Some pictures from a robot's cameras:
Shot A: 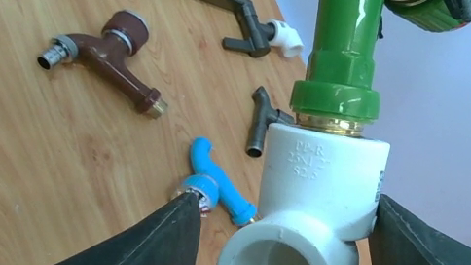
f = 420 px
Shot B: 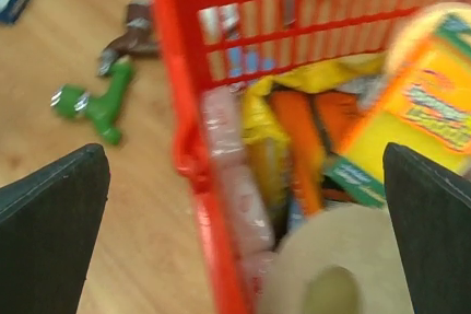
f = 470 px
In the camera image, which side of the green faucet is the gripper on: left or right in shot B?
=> right
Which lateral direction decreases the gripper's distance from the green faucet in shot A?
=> right
